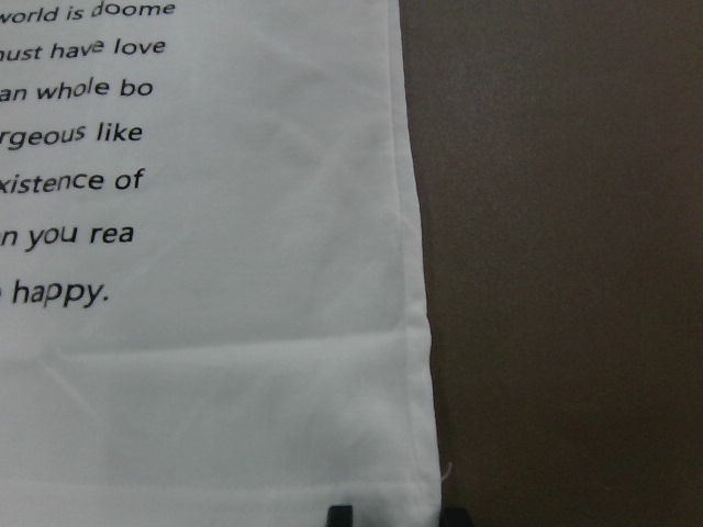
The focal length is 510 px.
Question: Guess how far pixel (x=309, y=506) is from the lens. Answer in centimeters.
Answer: 15.2 cm

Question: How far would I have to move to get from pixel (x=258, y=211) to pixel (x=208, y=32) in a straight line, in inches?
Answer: 3.7 in

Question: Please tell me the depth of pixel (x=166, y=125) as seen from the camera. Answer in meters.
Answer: 0.206 m

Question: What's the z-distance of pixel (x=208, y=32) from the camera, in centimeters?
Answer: 22.4 cm

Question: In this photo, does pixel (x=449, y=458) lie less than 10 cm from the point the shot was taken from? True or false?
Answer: False

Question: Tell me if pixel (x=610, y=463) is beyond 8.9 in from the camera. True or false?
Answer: False

